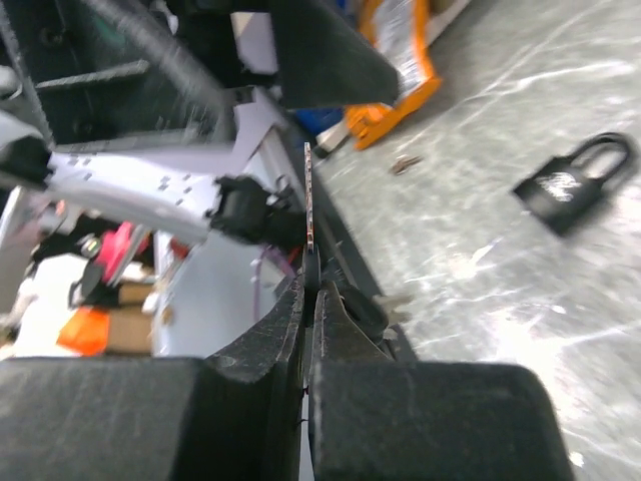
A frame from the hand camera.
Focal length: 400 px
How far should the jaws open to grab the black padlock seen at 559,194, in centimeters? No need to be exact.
5
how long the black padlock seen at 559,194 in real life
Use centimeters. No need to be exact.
9
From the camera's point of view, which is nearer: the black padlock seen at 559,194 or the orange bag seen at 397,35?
black padlock
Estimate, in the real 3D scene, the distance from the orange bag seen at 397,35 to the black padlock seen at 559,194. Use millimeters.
287
